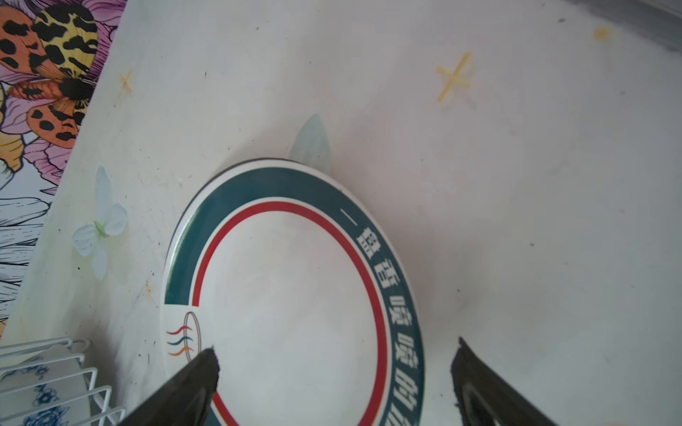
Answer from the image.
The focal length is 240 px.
farther-by point (x=57, y=409) vs point (x=600, y=293) (millimetres):
101
point (x=277, y=296) z-depth (millimetres):
159
point (x=285, y=397) depth value (millimetres):
152
range to point (x=63, y=33) (millimetres):
243
point (x=447, y=27) camera range (millimetres):
119
point (x=497, y=382) camera range (millimetres):
71
